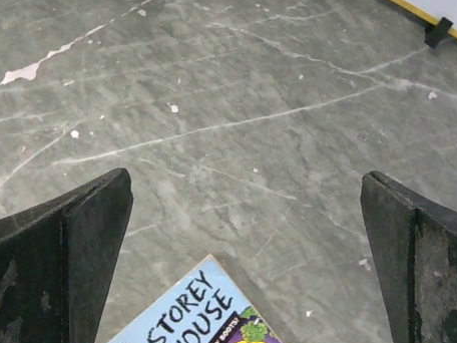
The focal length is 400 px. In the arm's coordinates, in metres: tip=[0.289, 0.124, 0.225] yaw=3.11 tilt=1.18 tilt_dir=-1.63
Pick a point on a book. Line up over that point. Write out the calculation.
Book: pixel (203, 328)
Spot straight below the gripper: (235, 219)
Offset right in the image ≈ -0.023 m
Offset up in the image ≈ -0.087 m
Image right, in the arm's axes = (cos(yaw), sin(yaw)) = (cos(3.11), sin(3.11)) = (-1.000, 0.032)
Image up, in the arm's axes = (-sin(yaw), cos(yaw)) = (-0.032, -1.000)
Move = offset right × image right + offset up × image up = -0.023 × (-1.000, 0.032) + (-0.087) × (-0.032, -1.000) = (0.026, 0.086) m
New position = tip + move = (0.289, 0.124) + (0.026, 0.086) = (0.315, 0.210) m
Distance to move = √(0.026² + 0.086²) = 0.090 m
Lined up before moving (within 0.02 m)? 0.090 ≥ 0.02, so no
